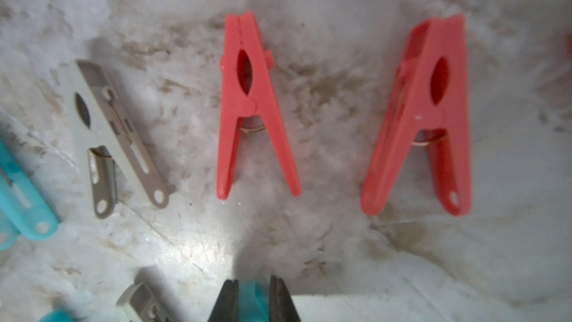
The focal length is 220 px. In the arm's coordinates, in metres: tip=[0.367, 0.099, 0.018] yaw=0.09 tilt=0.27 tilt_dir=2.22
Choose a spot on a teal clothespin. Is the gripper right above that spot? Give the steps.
Teal clothespin: pixel (8, 210)
Spot straight below the gripper: (256, 291)
Offset right in the picture ≈ -0.104 m
Offset up in the picture ≈ 0.032 m
Picture right, in the arm's axes = (cos(yaw), sin(yaw)) = (cos(0.09), sin(0.09)) = (0.996, 0.090)
Picture up, in the arm's axes = (-sin(yaw), cos(yaw)) = (-0.090, 0.996)
Move = offset right * picture right + offset up * picture up = -0.104 * (0.996, 0.090) + 0.032 * (-0.090, 0.996) = (-0.106, 0.023) m
Goal = tip + move = (0.367, 0.099) + (-0.106, 0.023) = (0.261, 0.122) m
Length of the move = sqrt((-0.106)^2 + 0.023^2) = 0.108 m
Lined up (within 0.02 m)? 0.108 >= 0.02, so no
